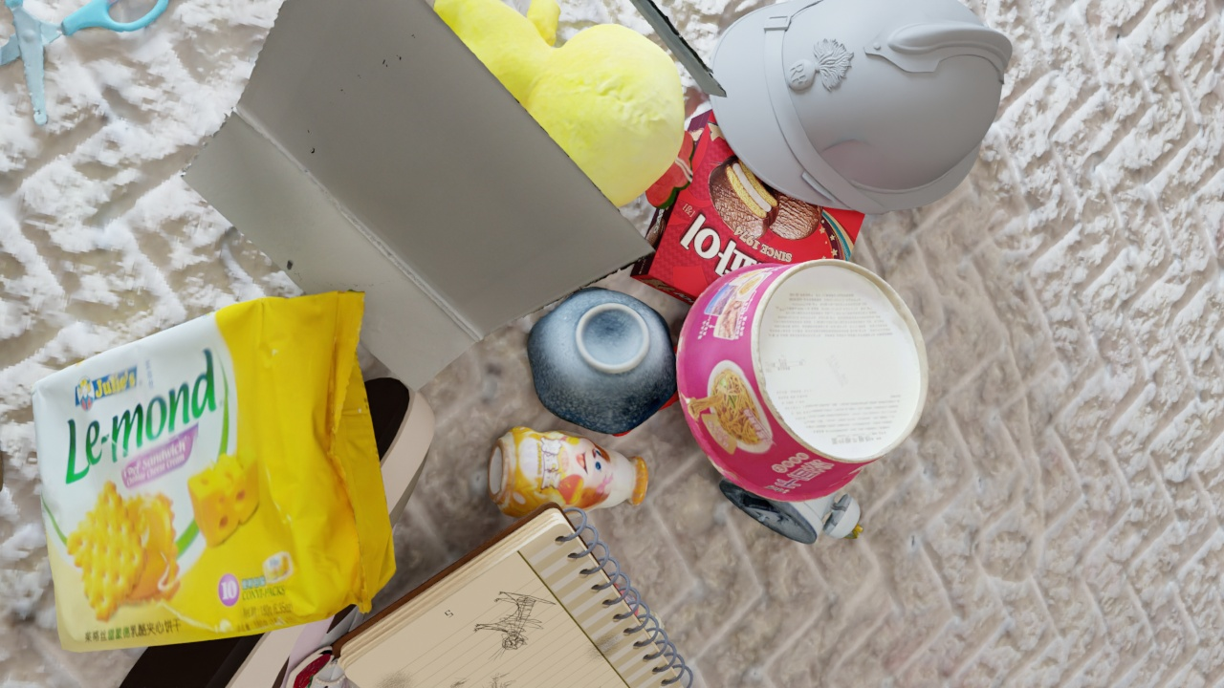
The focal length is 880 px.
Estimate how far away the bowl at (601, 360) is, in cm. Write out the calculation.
Edges: (528, 360), (675, 361)
True size ≈ 10.2 cm
Apparent size = √((675 - 528)² + (361 - 360)²) = 147 px
Distance = focal length · true size / apparent size = 880 · 10.2 / 147 = 61.1 cm
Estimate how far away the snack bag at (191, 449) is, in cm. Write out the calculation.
Edges: (41, 492), (377, 451)
True size ≈ 18.1 cm
Apparent size = √((377 - 41)² + (492 - 451)²) = 338 px
Distance = focal length · true size / apparent size = 880 · 18.1 / 338 = 47.1 cm
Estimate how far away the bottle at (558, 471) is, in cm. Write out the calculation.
Edges: (488, 471), (649, 471)
True size ≈ 11.3 cm
Apparent size = 649 - 488 = 161 px
Distance = focal length · true size / apparent size = 880 · 11.3 / 161 = 61.8 cm
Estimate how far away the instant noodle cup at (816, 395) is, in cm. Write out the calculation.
Edges: (677, 380), (928, 380)
True size ≈ 17.4 cm
Apparent size = 928 - 677 = 251 px
Distance = focal length · true size / apparent size = 880 · 17.4 / 251 = 61.0 cm
